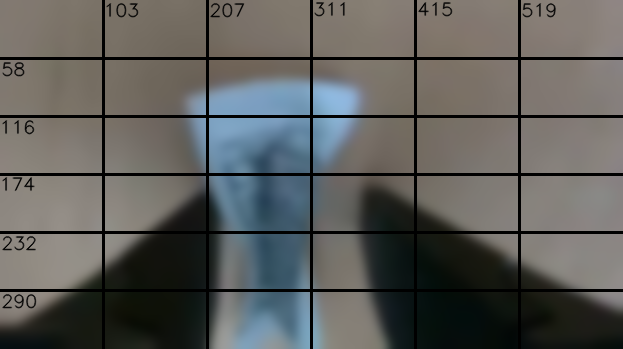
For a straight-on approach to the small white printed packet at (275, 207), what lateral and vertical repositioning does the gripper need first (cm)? 0.3 cm to the left, 0.3 cm up
